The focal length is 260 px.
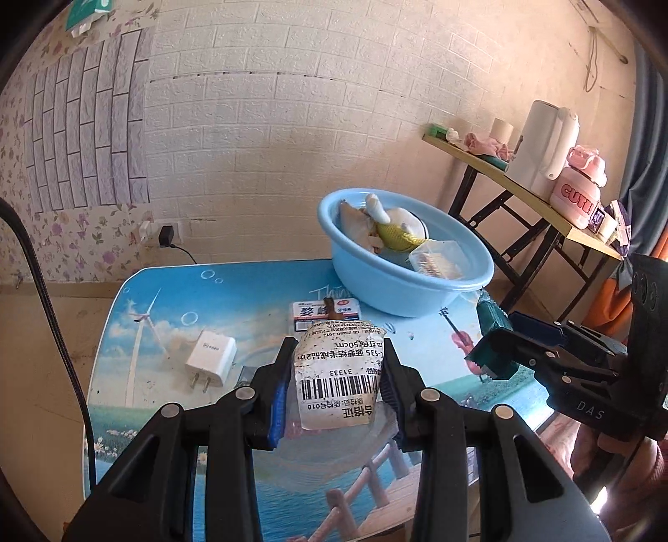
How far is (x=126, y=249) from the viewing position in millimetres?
726

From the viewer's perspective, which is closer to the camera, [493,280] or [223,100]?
[223,100]

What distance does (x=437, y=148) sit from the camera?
2.524 feet

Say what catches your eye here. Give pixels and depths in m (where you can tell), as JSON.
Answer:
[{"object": "white kettle", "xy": [542, 142]}, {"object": "brown band", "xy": [332, 312]}, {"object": "folding side table", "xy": [539, 205], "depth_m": 0.375}, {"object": "pink bottle", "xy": [581, 191]}, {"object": "white barcode label", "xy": [339, 379], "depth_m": 0.088}, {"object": "white charger", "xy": [211, 354], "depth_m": 0.209}]

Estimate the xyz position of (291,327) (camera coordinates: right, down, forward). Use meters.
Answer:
(-0.045, 0.050, 0.256)

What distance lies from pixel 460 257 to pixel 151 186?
85.3 cm

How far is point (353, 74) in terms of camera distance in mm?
557

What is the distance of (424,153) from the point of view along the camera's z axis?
775 mm

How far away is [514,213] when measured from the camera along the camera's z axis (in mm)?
656

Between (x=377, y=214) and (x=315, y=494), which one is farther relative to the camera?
(x=377, y=214)

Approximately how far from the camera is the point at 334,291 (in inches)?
13.73

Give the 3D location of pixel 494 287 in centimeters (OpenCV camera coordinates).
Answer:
(98.8, 5.3, 137.2)

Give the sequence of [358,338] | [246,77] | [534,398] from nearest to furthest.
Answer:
1. [358,338]
2. [534,398]
3. [246,77]

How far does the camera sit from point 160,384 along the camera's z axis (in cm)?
19.3

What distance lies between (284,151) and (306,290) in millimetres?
534

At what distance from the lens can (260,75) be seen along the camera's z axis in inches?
20.03

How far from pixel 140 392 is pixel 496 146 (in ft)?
3.102

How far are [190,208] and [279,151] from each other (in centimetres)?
34.2
